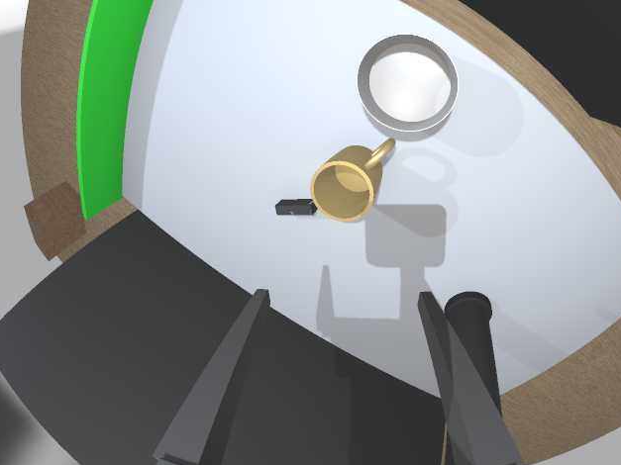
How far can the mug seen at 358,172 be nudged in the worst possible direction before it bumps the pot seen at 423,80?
about 0.7 inches
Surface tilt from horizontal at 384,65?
about 0 degrees
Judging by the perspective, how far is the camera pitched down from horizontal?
about 52 degrees
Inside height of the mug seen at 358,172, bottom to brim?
about 3.3 inches
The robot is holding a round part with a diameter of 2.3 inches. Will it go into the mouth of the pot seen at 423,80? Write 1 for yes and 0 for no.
1
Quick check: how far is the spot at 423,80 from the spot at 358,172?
about 6.3 inches
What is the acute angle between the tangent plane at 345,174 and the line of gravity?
about 90 degrees
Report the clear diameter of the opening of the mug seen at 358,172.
about 2.7 inches
